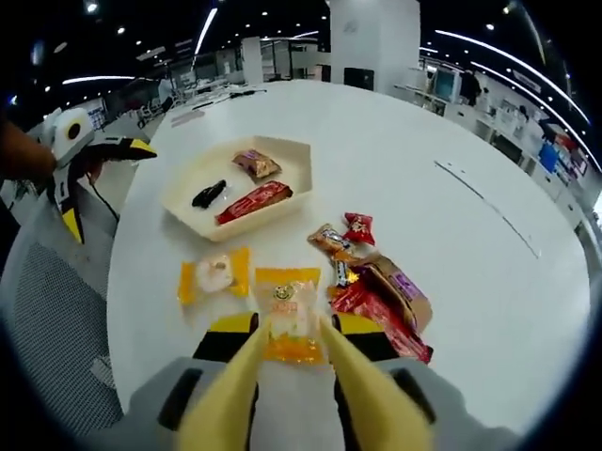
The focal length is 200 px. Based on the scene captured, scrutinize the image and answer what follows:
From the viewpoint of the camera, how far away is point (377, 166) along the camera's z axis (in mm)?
290

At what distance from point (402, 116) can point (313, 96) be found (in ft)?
1.30

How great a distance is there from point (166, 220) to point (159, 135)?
58.8 centimetres

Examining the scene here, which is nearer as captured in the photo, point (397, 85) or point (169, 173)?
point (169, 173)

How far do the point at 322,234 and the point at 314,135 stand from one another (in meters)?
0.27

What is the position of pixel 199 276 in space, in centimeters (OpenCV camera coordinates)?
(-8.3, 4.1, 15.1)

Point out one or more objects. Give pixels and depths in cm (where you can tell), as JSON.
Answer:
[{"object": "big round white table", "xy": [489, 282]}, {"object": "cream six-sided plastic tray", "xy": [183, 202], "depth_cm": 24.1}]

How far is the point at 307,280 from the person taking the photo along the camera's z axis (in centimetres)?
14.7

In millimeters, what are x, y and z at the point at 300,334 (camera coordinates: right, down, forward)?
(2, 70, 117)

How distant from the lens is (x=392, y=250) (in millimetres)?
183

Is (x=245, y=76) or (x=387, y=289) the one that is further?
(x=245, y=76)

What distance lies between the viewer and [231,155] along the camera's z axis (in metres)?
0.31

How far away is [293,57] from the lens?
404.6 cm

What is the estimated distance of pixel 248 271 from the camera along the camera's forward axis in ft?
0.57

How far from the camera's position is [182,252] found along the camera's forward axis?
0.19 m

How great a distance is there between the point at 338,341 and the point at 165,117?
132.9cm

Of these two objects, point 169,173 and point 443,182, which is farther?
point 169,173

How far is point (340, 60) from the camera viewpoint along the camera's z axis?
86.86 inches
